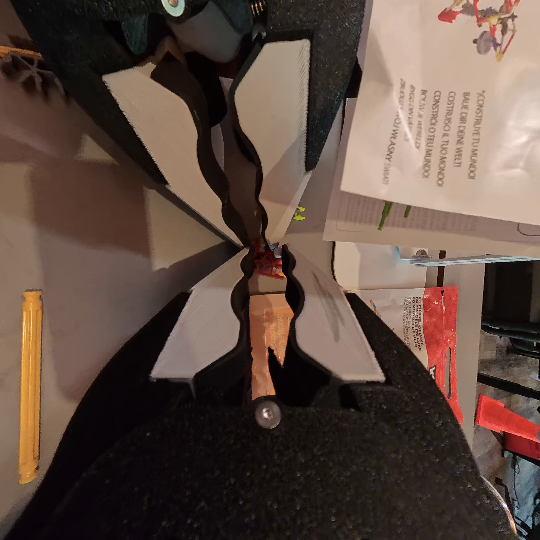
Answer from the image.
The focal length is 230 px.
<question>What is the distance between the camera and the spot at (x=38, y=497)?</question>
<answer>4.3 centimetres</answer>
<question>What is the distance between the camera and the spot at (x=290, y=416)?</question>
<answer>5.1 centimetres</answer>
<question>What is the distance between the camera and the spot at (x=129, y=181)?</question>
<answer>12.7 centimetres</answer>
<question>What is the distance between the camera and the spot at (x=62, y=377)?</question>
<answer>11.3 centimetres</answer>
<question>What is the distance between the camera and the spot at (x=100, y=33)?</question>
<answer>6.3 centimetres</answer>
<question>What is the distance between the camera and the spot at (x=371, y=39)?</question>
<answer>6.0 centimetres</answer>
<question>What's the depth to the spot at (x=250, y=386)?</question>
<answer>16.6 centimetres</answer>
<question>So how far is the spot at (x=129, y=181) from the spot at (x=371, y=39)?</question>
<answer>12.6 centimetres</answer>
